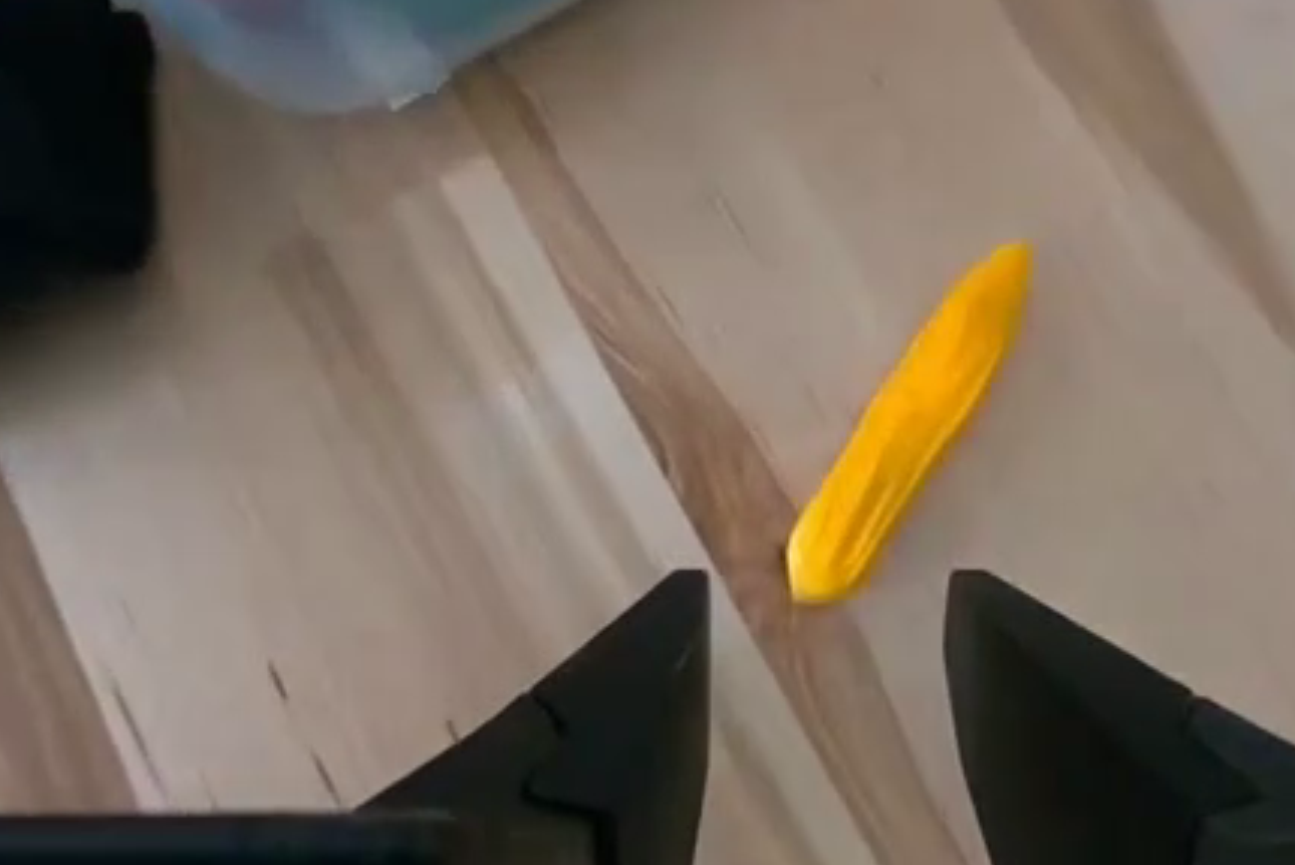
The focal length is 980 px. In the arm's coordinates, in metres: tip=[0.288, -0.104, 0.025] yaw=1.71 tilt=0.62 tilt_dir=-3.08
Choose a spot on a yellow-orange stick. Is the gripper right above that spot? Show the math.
Yellow-orange stick: at (911, 420)
Going straight down, the gripper lands at: (810, 647)
Offset right in the picture ~ 0.015 m
Offset up in the picture ~ 0.032 m
Picture right, in the arm's axes = (cos(yaw), sin(yaw)) = (cos(1.71), sin(1.71)) = (-0.139, 0.990)
Picture up, in the arm's axes = (-sin(yaw), cos(yaw)) = (-0.990, -0.139)
Move = offset right * picture right + offset up * picture up = 0.015 * (-0.139, 0.990) + 0.032 * (-0.990, -0.139) = (-0.034, 0.010) m
Target = tip + move = (0.288, -0.104) + (-0.034, 0.010) = (0.254, -0.094) m
Distance to move = sqrt((-0.034)**2 + 0.010**2) = 0.035 m
Lined up (within 0.02 m)? 0.035 >= 0.02, so no
